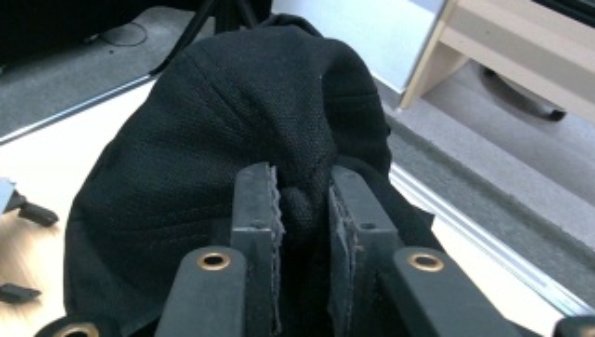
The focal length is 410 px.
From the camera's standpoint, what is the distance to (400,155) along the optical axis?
1539 millimetres

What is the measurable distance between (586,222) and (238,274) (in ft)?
5.672

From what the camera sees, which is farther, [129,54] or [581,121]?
[581,121]

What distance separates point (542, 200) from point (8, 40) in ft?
6.518

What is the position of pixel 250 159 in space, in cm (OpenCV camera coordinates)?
(-1.5, -0.3, 12.7)

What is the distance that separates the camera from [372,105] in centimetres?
17.6

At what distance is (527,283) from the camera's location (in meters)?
0.566

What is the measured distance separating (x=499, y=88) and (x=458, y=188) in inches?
27.98

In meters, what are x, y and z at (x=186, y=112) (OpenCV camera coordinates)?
(-0.036, -0.018, 0.130)

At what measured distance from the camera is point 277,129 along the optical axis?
0.384 ft

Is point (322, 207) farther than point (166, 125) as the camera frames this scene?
No

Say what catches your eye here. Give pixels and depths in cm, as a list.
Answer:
- cap (238,144): 12.6 cm

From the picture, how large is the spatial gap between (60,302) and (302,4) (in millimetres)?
1629

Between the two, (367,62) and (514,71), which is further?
(367,62)

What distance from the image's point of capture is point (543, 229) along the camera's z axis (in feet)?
4.648

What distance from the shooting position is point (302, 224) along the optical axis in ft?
0.337

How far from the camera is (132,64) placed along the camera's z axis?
1669 mm

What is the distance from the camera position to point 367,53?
1670 millimetres
